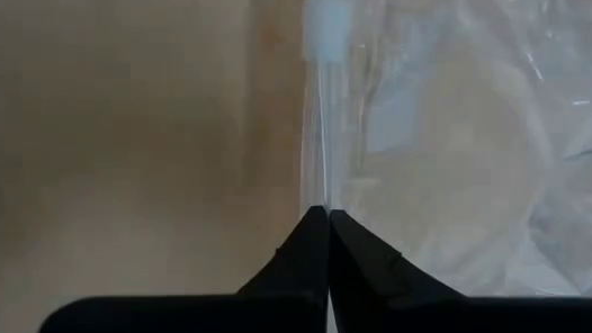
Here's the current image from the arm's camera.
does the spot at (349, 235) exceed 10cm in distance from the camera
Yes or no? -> no
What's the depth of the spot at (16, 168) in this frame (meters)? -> about 0.094m
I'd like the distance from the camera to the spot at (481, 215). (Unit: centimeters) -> about 16.8cm
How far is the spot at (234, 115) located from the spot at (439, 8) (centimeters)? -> about 9.0cm
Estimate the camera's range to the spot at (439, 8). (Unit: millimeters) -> about 138mm
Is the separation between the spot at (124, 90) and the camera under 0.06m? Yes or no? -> no
